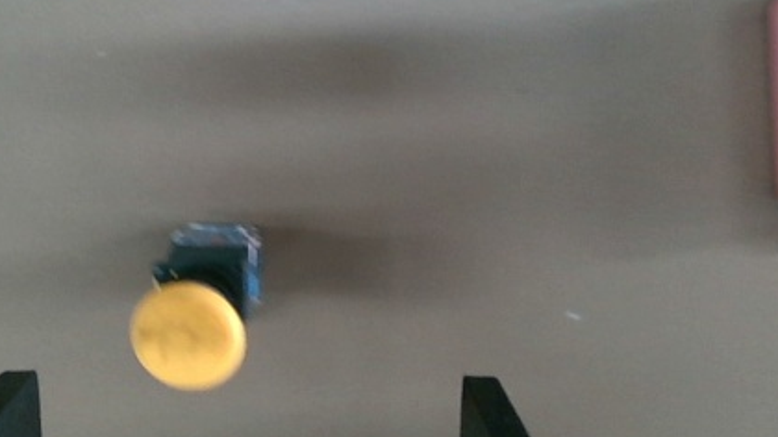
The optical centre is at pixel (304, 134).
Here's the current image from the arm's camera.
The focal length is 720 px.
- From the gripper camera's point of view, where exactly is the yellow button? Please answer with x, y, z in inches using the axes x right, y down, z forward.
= (-1.6, 2.7, 9.7)
